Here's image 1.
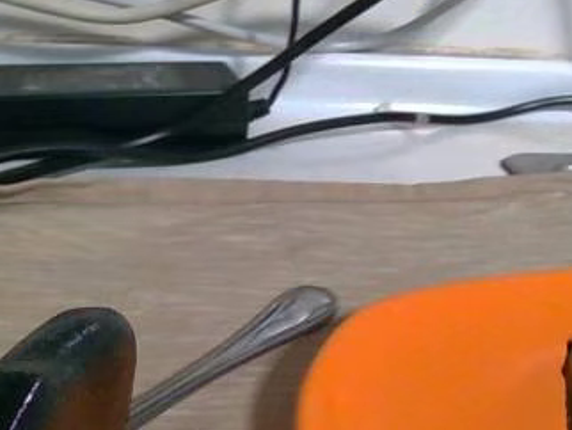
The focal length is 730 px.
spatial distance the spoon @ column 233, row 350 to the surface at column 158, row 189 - 4.5 in
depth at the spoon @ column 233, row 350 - 8.5 in
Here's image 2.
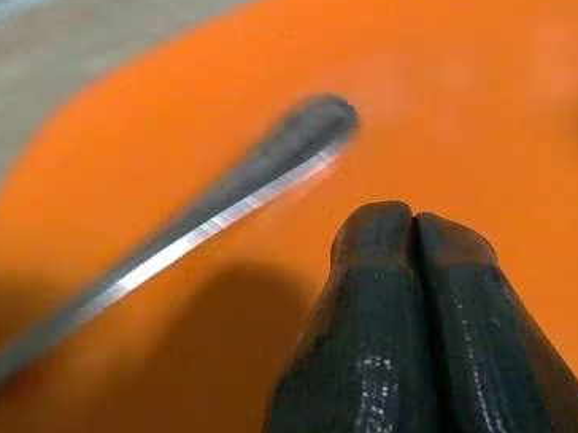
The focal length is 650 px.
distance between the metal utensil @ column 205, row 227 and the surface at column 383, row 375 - 4.0 in
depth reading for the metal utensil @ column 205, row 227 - 6.3 in
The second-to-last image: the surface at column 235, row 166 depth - 14.3 in
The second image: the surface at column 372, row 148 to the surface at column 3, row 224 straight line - 3.7 in
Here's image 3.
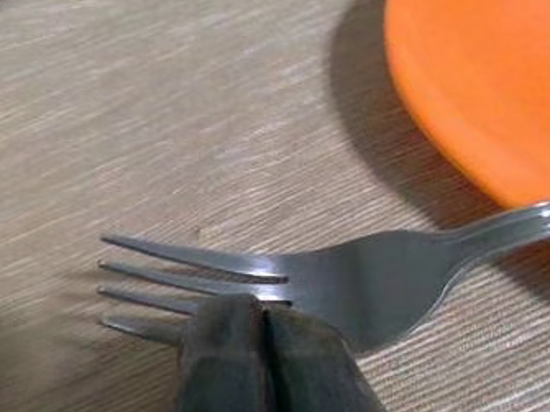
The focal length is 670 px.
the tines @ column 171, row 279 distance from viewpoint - 5.7 in
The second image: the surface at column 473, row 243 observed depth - 3.3 in
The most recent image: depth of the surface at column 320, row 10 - 7.8 in
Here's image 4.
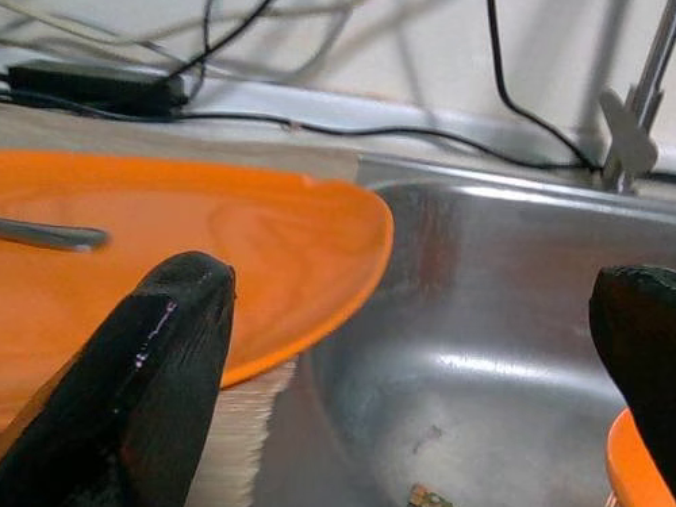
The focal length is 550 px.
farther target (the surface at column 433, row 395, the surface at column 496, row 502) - The surface at column 433, row 395
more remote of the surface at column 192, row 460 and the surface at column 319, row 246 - The surface at column 319, row 246
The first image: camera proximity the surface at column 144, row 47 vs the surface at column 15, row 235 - The surface at column 15, row 235
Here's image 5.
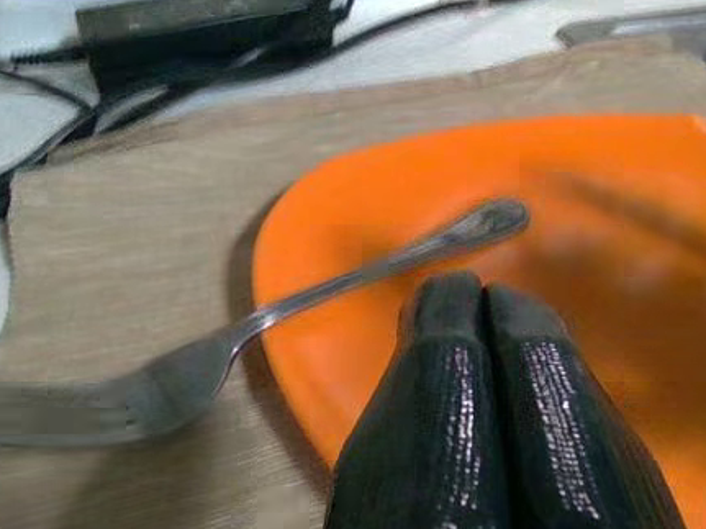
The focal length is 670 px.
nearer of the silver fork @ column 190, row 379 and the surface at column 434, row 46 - The silver fork @ column 190, row 379
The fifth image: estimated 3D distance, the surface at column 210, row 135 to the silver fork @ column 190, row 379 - 5.7 in
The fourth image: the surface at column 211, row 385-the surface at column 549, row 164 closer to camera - The surface at column 211, row 385
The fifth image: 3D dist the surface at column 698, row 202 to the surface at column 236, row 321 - 7.0 in
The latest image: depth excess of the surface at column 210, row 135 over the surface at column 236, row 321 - 3.7 in
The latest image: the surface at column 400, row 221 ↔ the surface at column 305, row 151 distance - 2.8 in
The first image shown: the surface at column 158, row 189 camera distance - 12.2 in
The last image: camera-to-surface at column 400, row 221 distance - 10.0 in
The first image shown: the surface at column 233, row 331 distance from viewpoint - 8.9 in
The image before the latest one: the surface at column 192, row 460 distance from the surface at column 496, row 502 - 13.7 in
